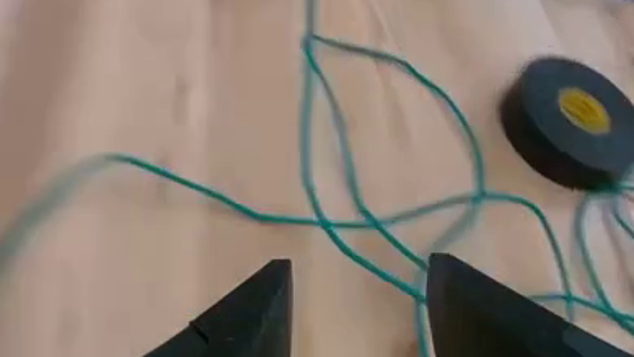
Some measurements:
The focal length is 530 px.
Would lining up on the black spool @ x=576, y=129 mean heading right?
yep
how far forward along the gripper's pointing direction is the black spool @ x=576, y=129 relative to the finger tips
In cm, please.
16.4 cm
